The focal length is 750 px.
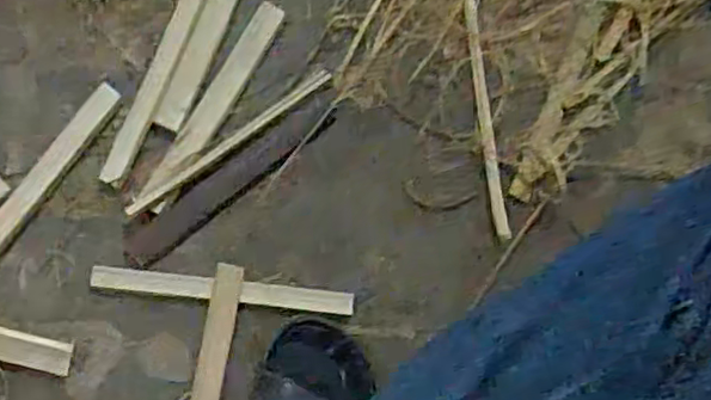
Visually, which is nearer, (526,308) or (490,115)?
(526,308)

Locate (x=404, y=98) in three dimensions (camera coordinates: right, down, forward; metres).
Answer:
(0.038, -0.089, 0.714)

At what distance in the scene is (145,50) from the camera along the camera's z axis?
660mm

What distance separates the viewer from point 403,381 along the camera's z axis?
1.604 ft

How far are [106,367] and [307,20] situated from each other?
35.6 cm

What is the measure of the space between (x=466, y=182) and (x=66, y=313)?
36.7 centimetres

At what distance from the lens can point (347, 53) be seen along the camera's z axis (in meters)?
0.708

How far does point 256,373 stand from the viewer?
608mm

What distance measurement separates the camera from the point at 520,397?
1.431 ft

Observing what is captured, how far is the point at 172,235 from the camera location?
24.62 inches

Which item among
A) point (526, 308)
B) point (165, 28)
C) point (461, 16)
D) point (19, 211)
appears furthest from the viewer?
point (461, 16)

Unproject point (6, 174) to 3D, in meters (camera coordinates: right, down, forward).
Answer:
(-0.293, -0.024, 0.596)

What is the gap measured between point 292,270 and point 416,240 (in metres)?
0.113

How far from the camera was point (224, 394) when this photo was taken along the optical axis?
0.599 meters

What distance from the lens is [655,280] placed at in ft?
1.362

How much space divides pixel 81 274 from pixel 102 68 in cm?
18.4

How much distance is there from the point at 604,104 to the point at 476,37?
12.9 centimetres

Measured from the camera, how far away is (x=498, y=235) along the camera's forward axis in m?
0.703

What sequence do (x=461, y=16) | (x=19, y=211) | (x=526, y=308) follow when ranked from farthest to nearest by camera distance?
(x=461, y=16) → (x=19, y=211) → (x=526, y=308)

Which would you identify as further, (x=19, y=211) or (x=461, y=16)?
(x=461, y=16)

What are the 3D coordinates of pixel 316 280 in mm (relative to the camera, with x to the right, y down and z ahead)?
(-36, 69, 654)

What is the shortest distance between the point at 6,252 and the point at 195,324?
0.170 metres

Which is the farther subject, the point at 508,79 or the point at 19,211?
the point at 508,79
